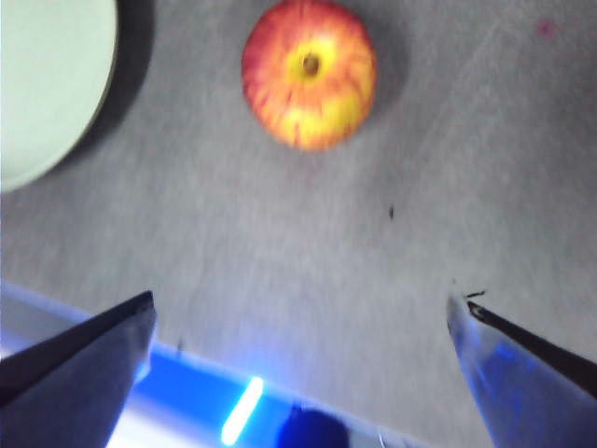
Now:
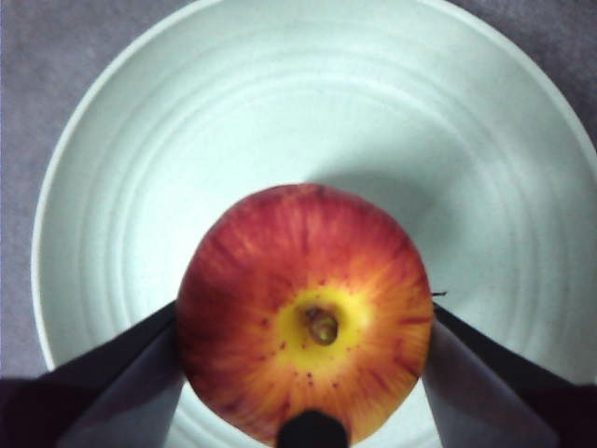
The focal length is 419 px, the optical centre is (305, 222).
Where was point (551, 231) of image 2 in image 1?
out of view
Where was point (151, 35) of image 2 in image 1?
out of view
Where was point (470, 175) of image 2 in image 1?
out of view
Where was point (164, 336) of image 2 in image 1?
on the gripper
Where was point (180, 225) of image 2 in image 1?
out of view
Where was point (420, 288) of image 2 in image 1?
moved
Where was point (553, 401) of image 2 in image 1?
on the gripper
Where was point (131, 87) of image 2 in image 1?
out of view
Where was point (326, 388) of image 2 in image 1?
moved
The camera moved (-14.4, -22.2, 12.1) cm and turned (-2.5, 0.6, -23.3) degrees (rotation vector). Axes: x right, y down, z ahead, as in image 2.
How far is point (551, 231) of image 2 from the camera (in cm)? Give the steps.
In image 1: out of view, so can't triangulate
Estimated depth ≈ 15.0 cm
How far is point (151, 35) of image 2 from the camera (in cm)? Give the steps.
In image 1: out of view, so can't triangulate
Estimated depth ≈ 15.1 cm
